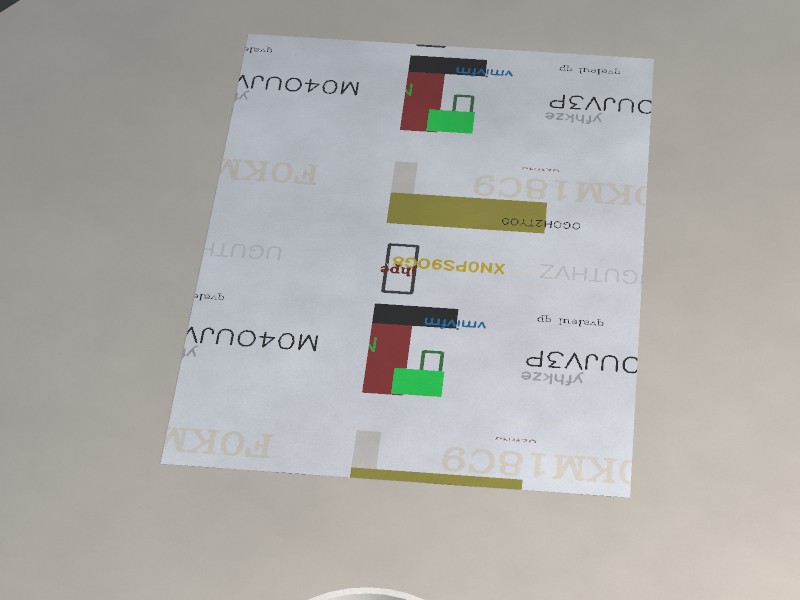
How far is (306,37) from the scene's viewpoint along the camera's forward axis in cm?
150.6

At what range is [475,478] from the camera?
4.249 feet

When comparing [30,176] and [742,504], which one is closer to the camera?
[742,504]

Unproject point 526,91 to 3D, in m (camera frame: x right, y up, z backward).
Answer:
(0.064, 0.106, -1.476)

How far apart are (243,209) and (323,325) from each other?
0.09 metres

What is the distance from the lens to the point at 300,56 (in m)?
1.50

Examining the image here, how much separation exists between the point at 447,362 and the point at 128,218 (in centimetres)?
18.2

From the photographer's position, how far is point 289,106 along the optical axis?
1.47m

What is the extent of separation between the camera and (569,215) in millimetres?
1413

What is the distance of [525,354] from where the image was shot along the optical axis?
4.423 feet

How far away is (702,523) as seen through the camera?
1.28 m

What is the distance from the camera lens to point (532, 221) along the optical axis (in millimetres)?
1410

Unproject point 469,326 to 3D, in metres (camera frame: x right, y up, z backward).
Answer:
(0.033, -0.012, -1.361)

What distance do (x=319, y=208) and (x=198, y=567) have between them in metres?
0.23

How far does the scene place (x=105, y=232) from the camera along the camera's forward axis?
140.6 centimetres

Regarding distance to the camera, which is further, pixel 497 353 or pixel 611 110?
pixel 611 110

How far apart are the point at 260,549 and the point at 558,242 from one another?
235mm

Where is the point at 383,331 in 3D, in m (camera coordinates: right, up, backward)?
(-0.008, -0.015, -1.359)

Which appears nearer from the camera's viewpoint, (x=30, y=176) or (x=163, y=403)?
(x=163, y=403)

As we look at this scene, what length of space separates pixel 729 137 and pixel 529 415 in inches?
8.46

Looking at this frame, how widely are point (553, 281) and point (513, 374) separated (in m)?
0.06
